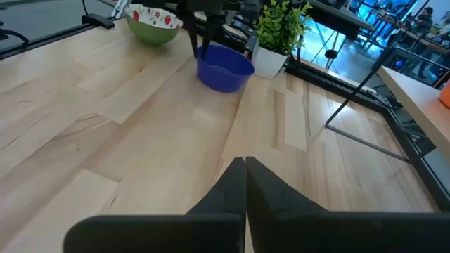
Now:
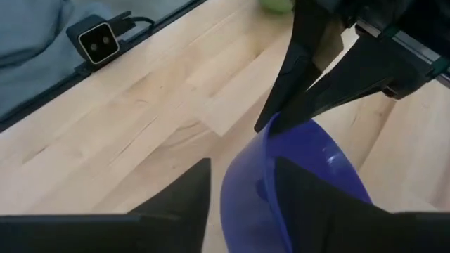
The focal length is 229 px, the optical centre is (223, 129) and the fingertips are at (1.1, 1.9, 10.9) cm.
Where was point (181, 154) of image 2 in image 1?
[83, 139]
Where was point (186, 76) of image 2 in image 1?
[75, 84]
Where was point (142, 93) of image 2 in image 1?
[25, 96]
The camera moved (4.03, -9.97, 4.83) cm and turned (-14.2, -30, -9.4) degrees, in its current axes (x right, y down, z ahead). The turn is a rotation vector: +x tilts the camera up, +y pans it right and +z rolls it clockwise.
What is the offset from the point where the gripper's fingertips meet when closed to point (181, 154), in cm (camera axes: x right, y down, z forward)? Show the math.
Match in image 1: (83, 139)
Lens distortion: small
Without the rotation = (83, 139) rotated by (14.2, 30, 9.4) degrees = (220, 72)
Shift in y = 72 - 154 = -82 px
Pixels from centre = 72 - 129 = -57 px
Depth = (focal length * move down - pixels from centre * move ahead) / shift = (229 * (-9.97) - (-57) * 4.83) / (-82) = (-2283.13 - (-275.31)) / (-82) = -2007.82 / (-82) = 24.5 cm
Right of the camera = (x - centre x) * depth / focal length = (181 - 223) * 24.5 / 229 = -4.5 cm
Down from the camera = (y - centre y) * depth / focal length = (154 - 129) * 24.5 / 229 = 2.7 cm
Offset = (right, down, depth) - fingertips = (-4.5, 2.7, 24.5) - (1.1, 1.9, 10.9) = (-5.6, 0.8, 13.6) cm
Between the fingers? no
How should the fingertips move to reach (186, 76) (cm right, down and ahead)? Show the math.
Match in image 1: (75, 84)
Lens distortion: small
Without the rotation = (75, 84) rotated by (14.2, 30, 9.4) degrees = (218, 20)
Shift in y = 20 - 76 = -56 px
Pixels from centre = 20 - 129 = -109 px
Depth = (focal length * move down - pixels from centre * move ahead) / shift = (229 * (-9.97) - (-109) * 4.83) / (-56) = (-2283.13 - (-526.47)) / (-56) = -1756.66 / (-56) = 31.4 cm
Right of the camera = (x - centre x) * depth / focal length = (186 - 223) * 31.4 / 229 = -5.1 cm
Down from the camera = (y - centre y) * depth / focal length = (76 - 129) * 31.4 / 229 = -7.3 cm
Offset = (right, down, depth) - fingertips = (-5.1, -7.3, 31.4) - (1.1, 1.9, 10.9) = (-6.2, -9.2, 20.5) cm
Between the fingers? no
